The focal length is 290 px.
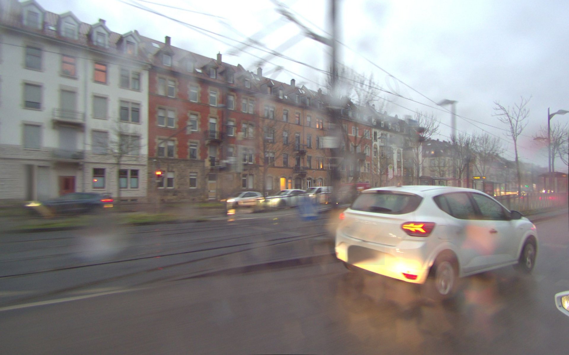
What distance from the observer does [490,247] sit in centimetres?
450

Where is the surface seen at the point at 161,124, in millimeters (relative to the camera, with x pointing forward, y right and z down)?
(34225, -14704, -6263)

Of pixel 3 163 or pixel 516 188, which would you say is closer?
pixel 516 188

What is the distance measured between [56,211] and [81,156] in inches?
483

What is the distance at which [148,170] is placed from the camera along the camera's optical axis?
33.0 meters

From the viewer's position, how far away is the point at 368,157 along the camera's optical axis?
207 feet

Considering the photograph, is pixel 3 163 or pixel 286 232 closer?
pixel 286 232

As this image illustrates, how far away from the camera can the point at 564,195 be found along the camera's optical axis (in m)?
24.7

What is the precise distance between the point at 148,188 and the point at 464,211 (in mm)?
33769

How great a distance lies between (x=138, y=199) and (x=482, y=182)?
2091 inches

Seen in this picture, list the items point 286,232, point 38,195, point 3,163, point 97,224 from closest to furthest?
point 286,232 → point 97,224 → point 3,163 → point 38,195

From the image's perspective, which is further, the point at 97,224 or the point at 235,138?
the point at 235,138

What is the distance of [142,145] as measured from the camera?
32.5 meters

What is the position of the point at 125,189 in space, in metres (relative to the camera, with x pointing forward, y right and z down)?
(31.34, -17.33, 1.00)

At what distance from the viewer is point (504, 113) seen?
16.4m

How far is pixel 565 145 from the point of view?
106 ft

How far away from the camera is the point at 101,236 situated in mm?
8509

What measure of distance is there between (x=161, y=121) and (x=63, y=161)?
1244cm

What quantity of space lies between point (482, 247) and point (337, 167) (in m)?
3.21

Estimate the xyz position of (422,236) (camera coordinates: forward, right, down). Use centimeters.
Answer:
(371, 172, 70)

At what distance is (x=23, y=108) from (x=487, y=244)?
34.8m

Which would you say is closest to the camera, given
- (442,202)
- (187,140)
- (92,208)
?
(442,202)

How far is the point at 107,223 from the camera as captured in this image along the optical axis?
11035 millimetres
